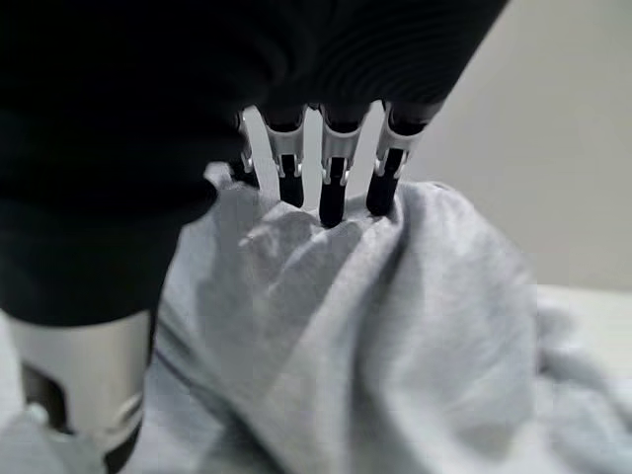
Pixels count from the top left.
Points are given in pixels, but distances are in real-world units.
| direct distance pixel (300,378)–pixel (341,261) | 2.1 in. |
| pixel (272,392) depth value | 5.4 in. |
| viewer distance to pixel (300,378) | 5.2 in. |
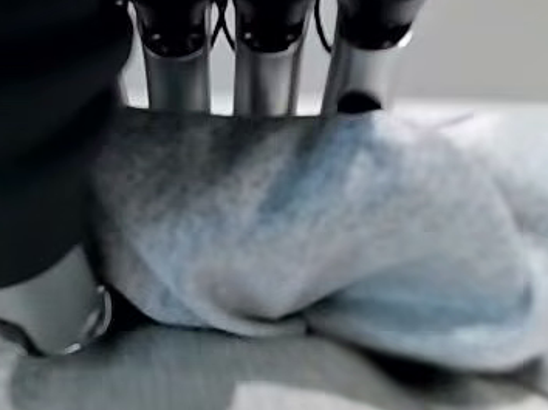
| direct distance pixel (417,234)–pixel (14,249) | 3.1 in. |
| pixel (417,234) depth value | 4.2 in. |
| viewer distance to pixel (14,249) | 3.0 in. |
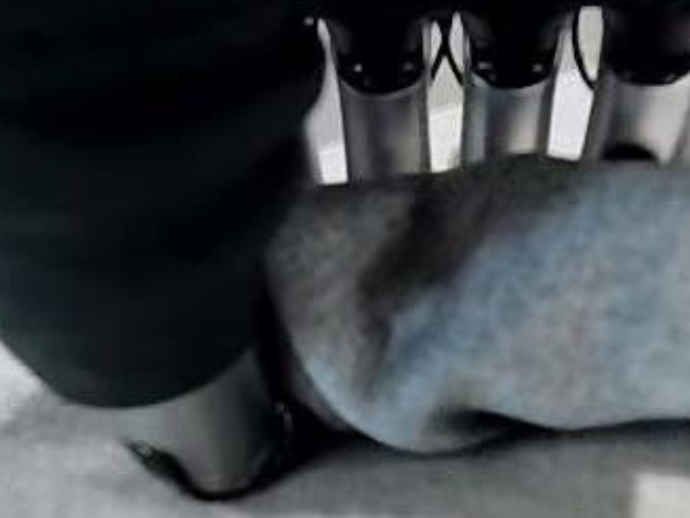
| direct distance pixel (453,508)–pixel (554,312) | 1.3 in. |
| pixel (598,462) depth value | 3.8 in. |
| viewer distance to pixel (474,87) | 4.8 in. |
